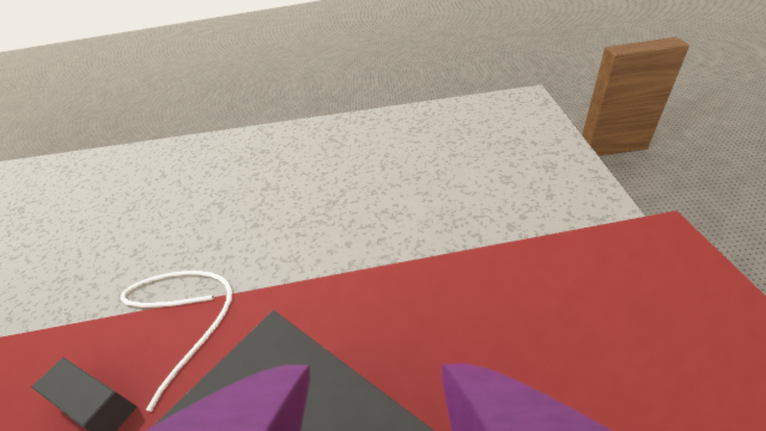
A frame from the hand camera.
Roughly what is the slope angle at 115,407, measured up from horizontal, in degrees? 90 degrees.
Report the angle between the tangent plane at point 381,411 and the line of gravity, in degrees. 90 degrees.
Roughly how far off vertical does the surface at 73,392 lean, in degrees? 90 degrees.
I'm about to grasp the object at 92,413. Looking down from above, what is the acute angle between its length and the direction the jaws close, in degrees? 27 degrees.
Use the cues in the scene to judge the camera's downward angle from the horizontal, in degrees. 43 degrees.
